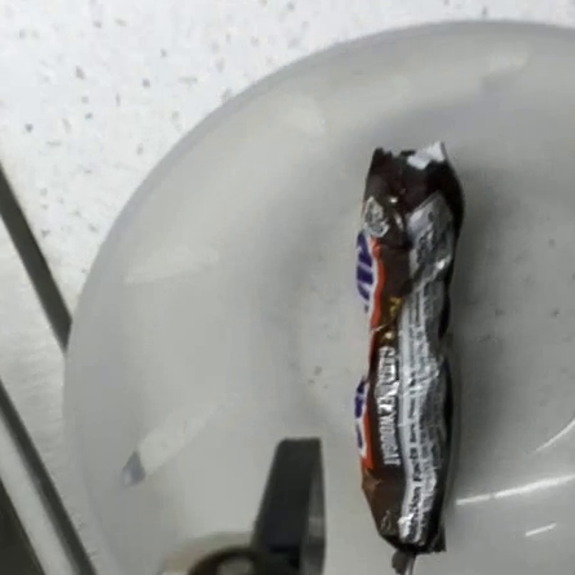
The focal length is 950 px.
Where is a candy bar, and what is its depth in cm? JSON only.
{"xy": [410, 350], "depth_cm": 28.9}
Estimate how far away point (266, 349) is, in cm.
30.3
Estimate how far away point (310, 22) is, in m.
0.275
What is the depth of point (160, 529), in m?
0.282
